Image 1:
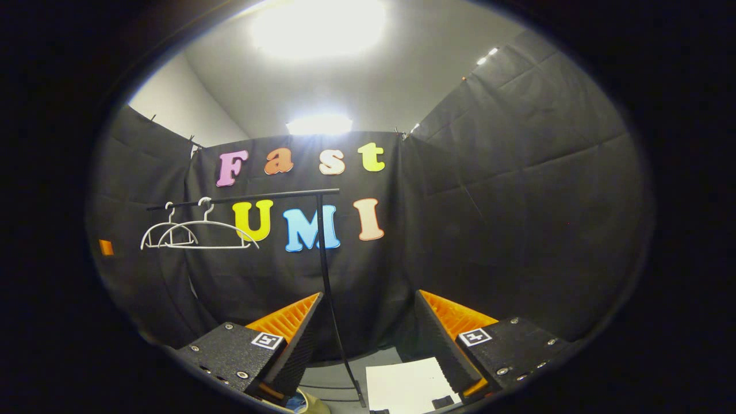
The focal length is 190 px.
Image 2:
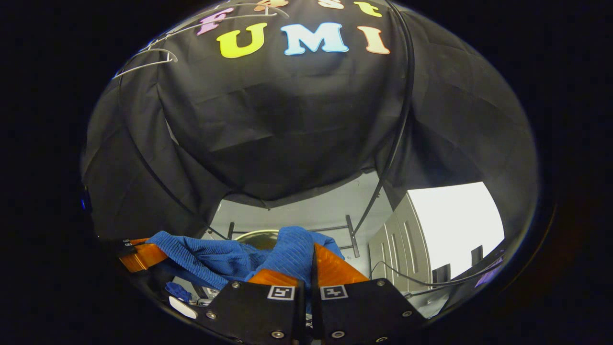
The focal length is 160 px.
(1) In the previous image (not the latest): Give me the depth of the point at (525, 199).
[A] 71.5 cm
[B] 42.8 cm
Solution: B
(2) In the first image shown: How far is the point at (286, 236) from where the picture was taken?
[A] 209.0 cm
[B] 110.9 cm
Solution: B
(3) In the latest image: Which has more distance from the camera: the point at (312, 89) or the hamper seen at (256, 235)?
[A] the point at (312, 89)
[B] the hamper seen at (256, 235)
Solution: A
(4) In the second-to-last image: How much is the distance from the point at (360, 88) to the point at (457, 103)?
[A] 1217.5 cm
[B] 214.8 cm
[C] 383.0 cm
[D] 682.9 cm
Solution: B
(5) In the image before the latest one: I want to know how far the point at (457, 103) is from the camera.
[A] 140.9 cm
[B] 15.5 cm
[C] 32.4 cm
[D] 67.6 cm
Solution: D
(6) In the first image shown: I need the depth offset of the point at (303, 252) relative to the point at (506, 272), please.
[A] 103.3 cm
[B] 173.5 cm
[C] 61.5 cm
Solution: C
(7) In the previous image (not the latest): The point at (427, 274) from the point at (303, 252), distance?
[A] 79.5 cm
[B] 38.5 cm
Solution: A
